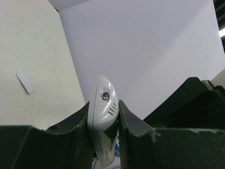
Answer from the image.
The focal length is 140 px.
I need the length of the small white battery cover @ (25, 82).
6.4 cm
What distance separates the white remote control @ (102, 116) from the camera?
9.0 cm
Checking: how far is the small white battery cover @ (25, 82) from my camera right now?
35.5 cm
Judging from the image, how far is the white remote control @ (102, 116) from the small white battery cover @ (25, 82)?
34.4 cm
